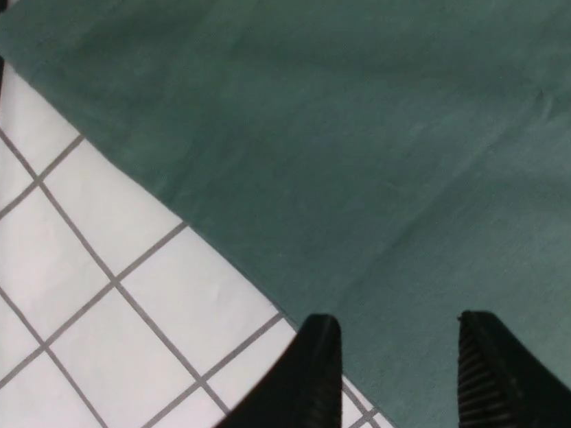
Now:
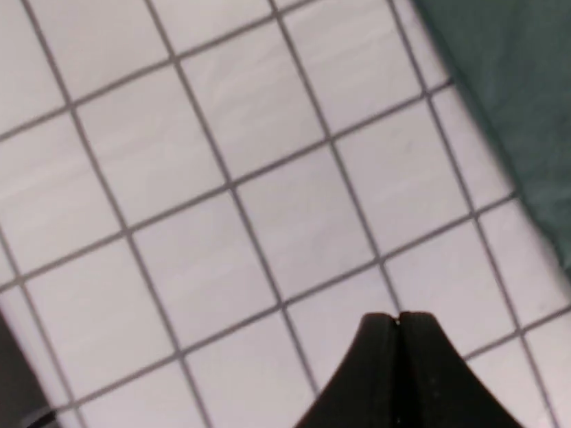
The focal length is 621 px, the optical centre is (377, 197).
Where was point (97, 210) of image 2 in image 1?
out of view
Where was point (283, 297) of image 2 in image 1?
out of view
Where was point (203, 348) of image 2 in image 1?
out of view
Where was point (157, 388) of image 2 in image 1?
out of view
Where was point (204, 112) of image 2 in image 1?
out of view
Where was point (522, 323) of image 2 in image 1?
out of view
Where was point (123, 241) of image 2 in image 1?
out of view
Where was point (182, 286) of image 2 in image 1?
out of view
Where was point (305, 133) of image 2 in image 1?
out of view
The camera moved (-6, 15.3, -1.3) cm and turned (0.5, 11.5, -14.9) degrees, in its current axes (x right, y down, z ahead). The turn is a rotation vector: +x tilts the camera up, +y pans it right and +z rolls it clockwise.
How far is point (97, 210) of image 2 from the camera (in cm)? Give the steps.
Match in image 1: out of view, so can't triangulate
Depth ≈ 23.4 cm
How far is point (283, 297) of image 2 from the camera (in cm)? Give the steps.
Match in image 1: out of view, so can't triangulate
Depth ≈ 24.3 cm
